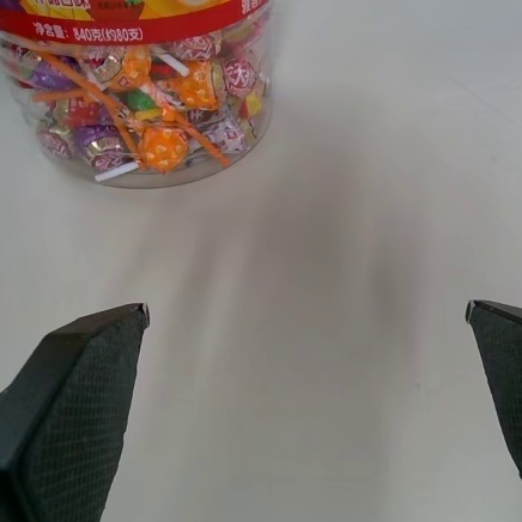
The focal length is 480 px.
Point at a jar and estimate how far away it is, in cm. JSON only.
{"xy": [137, 92], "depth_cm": 18.4}
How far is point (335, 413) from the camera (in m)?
0.160
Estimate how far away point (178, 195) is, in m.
0.217
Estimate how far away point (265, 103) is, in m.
0.228
